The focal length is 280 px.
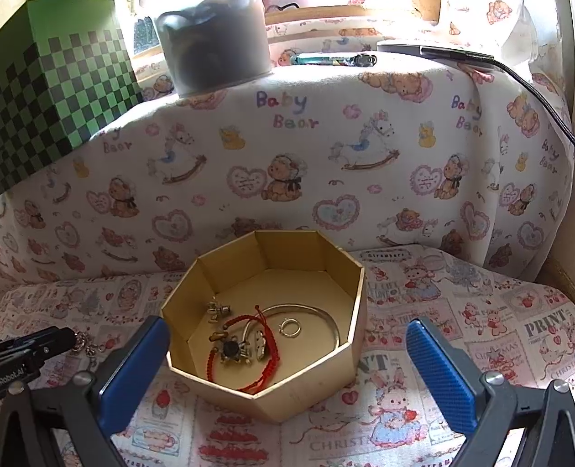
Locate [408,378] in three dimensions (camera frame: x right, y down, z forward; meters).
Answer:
(0.069, 0.082, 0.133)

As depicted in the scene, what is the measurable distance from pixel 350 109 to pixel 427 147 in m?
0.06

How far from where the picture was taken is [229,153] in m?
0.18

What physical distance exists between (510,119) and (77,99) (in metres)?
0.33

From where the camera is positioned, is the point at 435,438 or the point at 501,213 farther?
the point at 501,213

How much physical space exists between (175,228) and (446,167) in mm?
219

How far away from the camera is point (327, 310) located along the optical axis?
0.593ft

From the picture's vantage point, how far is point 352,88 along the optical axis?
150 millimetres

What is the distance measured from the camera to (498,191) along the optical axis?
168 millimetres

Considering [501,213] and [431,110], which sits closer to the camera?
[431,110]

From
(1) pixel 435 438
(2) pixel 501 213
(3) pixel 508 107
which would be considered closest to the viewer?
(1) pixel 435 438

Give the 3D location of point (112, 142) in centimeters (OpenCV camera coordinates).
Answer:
(-12.9, -6.8, 17.0)

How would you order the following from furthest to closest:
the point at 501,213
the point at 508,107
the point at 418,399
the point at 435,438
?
the point at 501,213 > the point at 508,107 > the point at 418,399 > the point at 435,438

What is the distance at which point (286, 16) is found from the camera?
0.24 m

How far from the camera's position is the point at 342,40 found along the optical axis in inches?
8.59

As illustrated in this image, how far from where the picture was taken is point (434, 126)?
6.39 inches

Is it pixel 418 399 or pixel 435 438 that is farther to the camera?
pixel 418 399

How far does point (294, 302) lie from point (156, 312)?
0.12 m

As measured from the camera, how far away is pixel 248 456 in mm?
114

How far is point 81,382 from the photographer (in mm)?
55

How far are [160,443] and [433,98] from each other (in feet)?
0.91

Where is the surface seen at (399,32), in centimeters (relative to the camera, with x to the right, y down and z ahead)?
(11.4, -20.6, 21.4)

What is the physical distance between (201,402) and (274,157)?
0.546 ft
